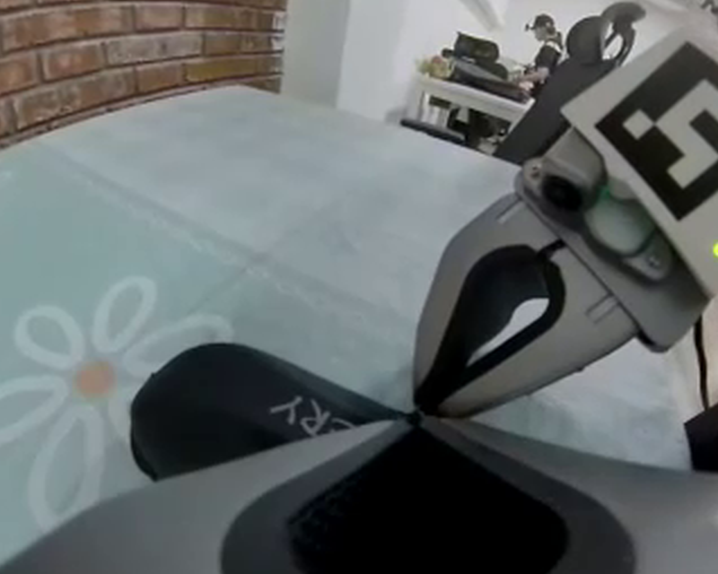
The case at x=231, y=403 sits 11.5 centimeters from the camera.
Along the camera's viewing axis, the surface at x=272, y=394 is 11.8 centimeters out.
The Euclidean distance from the case at x=231, y=403 to the surface at x=389, y=46 measures 115.6 centimeters.
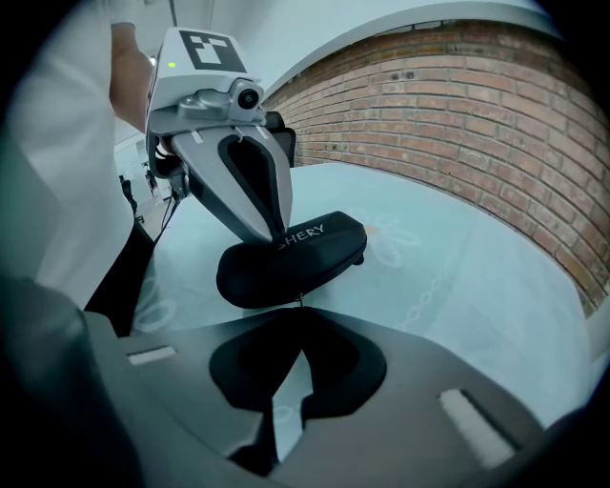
The case at x=306, y=253 sits 11.3 centimeters from the camera.
Along the camera's viewing axis, the surface at x=346, y=277 is 15.3 centimeters out.
The Euclidean distance from the case at x=306, y=253 to the surface at x=435, y=254 measures 19.0 centimeters.
